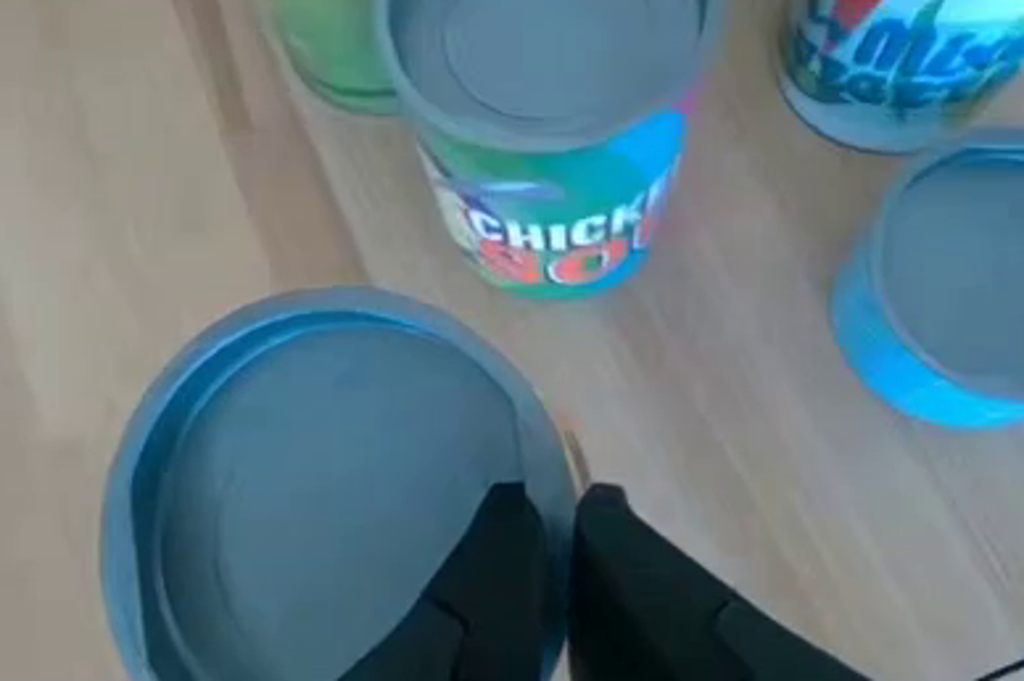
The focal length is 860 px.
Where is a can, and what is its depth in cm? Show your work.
Position in the image: (550, 17)
Edges: (405, 109), (690, 109)
Apparent size = 690 − 405 = 285 px
Real size ≈ 5.2 cm
Distance = focal length × real size / apparent size = 860 × 5.2 / 285 = 15.7 cm
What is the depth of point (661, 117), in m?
0.154
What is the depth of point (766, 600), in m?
0.205
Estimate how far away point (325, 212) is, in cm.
29.5
